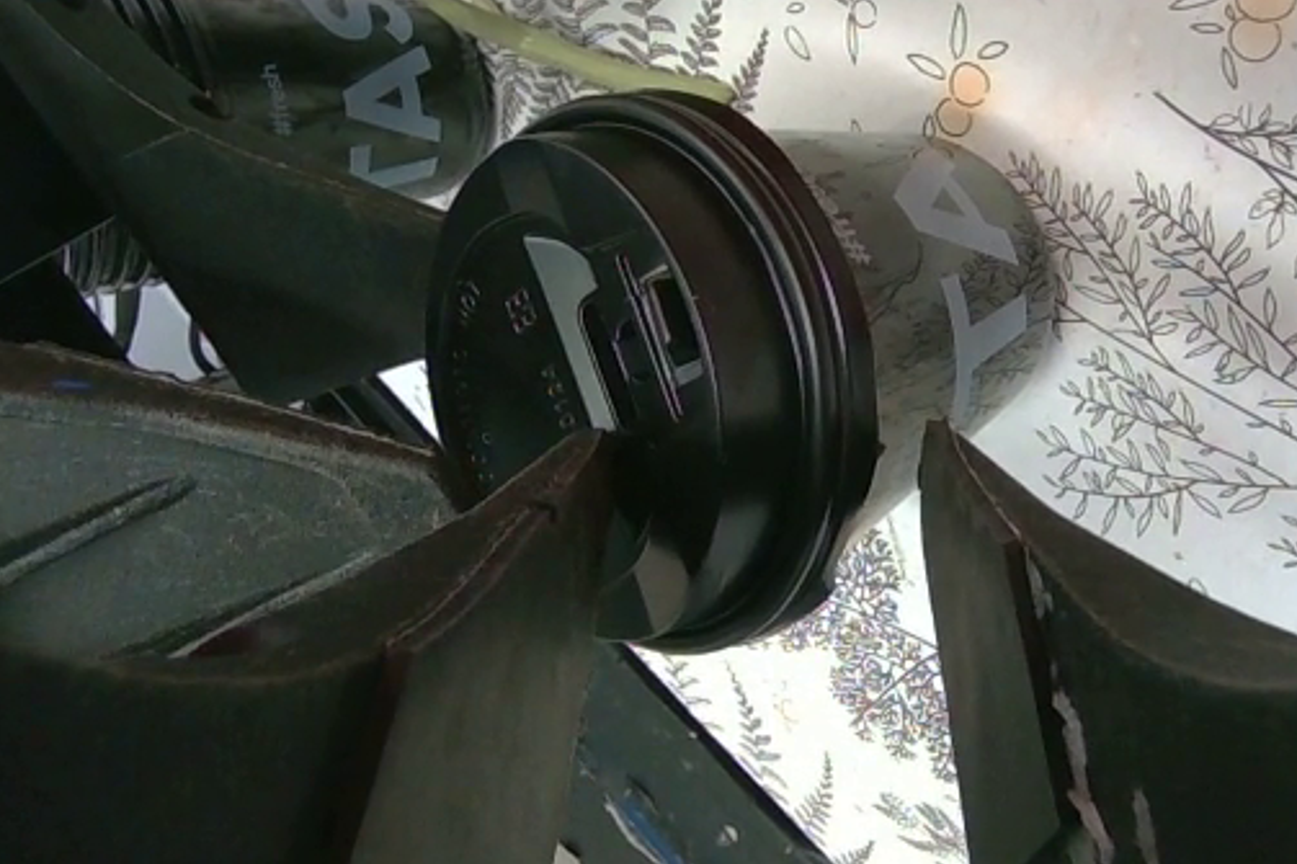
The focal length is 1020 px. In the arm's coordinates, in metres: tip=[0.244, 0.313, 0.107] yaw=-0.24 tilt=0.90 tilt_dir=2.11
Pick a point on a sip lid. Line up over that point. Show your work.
Sip lid: pixel (645, 279)
Spot straight below the gripper: (765, 453)
Offset right in the picture ≈ -0.007 m
Offset up in the picture ≈ 0.028 m
Picture right, in the arm's axes = (cos(yaw), sin(yaw)) = (cos(-0.24), sin(-0.24)) = (0.971, -0.238)
Picture up, in the arm's axes = (-sin(yaw), cos(yaw)) = (0.238, 0.971)
Move = offset right · picture right + offset up · picture up = -0.007 · (0.971, -0.238) + 0.028 · (0.238, 0.971) = (0.000, 0.029) m
New position = tip + move = (0.244, 0.313) + (0.000, 0.029) = (0.244, 0.342) m
Distance to move = √(0.000² + 0.029²) = 0.029 m
Lined up before moving (within 0.02 m)? 0.029 ≥ 0.02, so no
